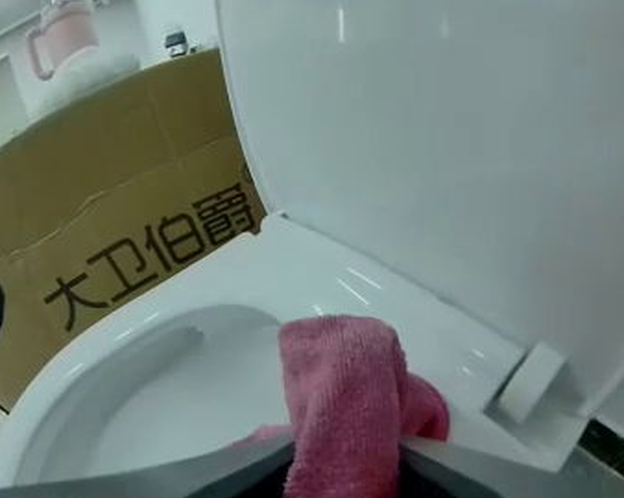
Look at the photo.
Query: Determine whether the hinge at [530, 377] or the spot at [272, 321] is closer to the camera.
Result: The hinge at [530, 377]
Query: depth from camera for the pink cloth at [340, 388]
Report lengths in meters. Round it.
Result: 0.07 meters
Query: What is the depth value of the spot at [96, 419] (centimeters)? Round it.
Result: 24 centimeters
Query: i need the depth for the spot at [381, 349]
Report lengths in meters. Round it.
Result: 0.09 meters
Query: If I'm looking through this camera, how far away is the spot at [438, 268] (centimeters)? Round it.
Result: 14 centimeters
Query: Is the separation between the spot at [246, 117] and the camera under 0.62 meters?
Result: Yes
